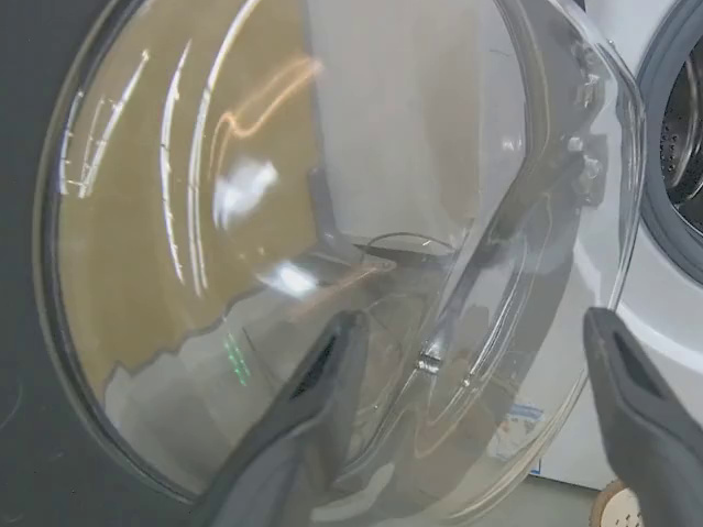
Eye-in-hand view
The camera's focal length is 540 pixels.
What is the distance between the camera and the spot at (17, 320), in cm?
It's about 18.8 cm away.
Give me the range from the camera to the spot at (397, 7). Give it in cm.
It's 20.1 cm away.
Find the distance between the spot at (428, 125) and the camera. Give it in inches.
8.2 in.
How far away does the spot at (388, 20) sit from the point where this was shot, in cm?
Around 20.1 cm.
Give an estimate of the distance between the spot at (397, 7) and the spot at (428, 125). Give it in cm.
Somewhere around 4.3 cm.
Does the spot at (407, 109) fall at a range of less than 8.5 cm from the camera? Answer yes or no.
No
